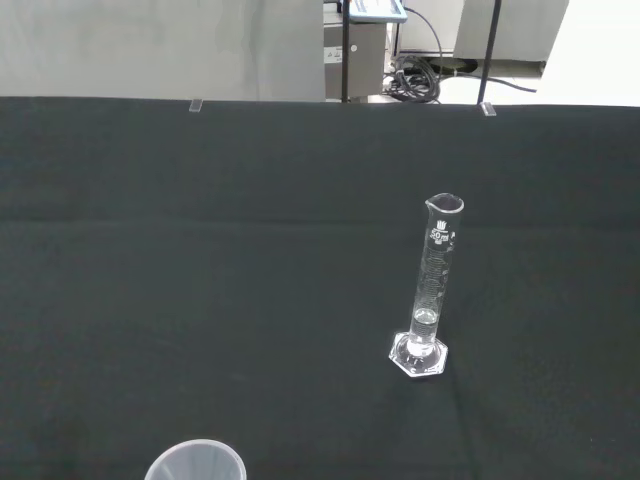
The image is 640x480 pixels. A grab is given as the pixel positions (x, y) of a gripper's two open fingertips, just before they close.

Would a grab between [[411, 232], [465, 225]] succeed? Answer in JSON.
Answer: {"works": true}

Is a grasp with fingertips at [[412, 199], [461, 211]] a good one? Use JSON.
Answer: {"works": false, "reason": "misses"}

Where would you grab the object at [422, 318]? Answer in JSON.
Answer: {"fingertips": [[409, 227], [468, 238]]}

